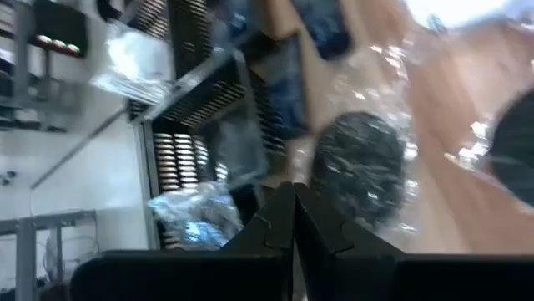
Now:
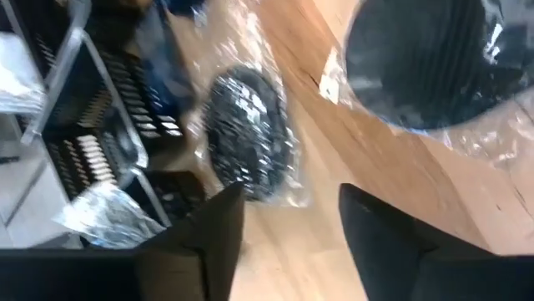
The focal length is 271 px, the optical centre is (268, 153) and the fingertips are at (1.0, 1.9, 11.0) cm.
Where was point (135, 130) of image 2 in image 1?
[261, 144]
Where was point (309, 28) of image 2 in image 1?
[451, 99]
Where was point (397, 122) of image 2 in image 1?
[531, 203]
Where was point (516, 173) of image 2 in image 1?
out of view
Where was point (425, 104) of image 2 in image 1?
out of view
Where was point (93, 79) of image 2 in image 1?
[218, 89]
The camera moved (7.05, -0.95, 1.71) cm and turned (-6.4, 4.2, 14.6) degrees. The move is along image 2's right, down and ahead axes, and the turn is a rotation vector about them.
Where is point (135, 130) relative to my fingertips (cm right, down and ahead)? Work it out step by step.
In image 1: (261, 144)
Lens distortion: small
Corrected for the turn = (261, 144) rotated by (6.4, -4.2, -14.6) degrees = (235, 118)
Shift in x = 235 - 135 = 100 px
Pixels from centre = 235 - 268 = -33 px
Depth = (focal length × move right - pixels from centre × move ahead) / shift = (271 × 7.05 - (-33) × 1.71) / 100 = (1910.55 - (-56.43)) / 100 = 1966.98 / 100 = 19.7 cm
Right of the camera = (x - centre x) × depth / focal length = (135 - 268) × 19.7 / 271 = -9.7 cm
Down from the camera = (y - centre y) × depth / focal length = (130 - 153) × 19.7 / 271 = -1.7 cm
Offset = (right, down, depth) - fingertips = (-9.7, -1.7, 19.7) - (1.0, 1.9, 11.0) = (-10.7, -3.6, 8.7) cm
Between the fingers? no
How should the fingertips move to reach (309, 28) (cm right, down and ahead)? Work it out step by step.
In image 1: (451, 99)
Lens distortion: small
Corrected for the turn = (451, 99) rotated by (6.4, -4.2, -14.6) degrees = (407, 28)
Shift in x = 407 - 309 = 98 px
Pixels from centre = 407 - 268 = 139 px
Depth = (focal length × move right - pixels from centre × move ahead) / shift = (271 × 7.05 - 139 × 1.71) / 98 = (1910.55 - 237.69) / 98 = 1672.86 / 98 = 17.1 cm
Right of the camera = (x - centre x) × depth / focal length = (309 - 268) × 17.1 / 271 = 2.6 cm
Down from the camera = (y - centre y) × depth / focal length = (28 - 153) × 17.1 / 271 = -7.9 cm
Offset = (right, down, depth) - fingertips = (2.6, -7.9, 17.1) - (1.0, 1.9, 11.0) = (1.6, -9.8, 6.1) cm
Between the fingers? no
